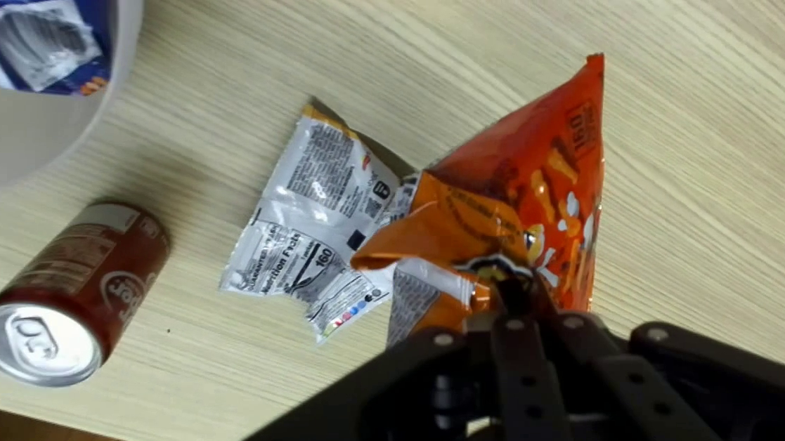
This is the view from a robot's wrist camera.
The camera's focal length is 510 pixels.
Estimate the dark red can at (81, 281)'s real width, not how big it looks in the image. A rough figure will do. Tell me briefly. Probably around 0.06 meters.
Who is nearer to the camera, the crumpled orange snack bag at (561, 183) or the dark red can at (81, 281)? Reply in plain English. The crumpled orange snack bag, by the look of it.
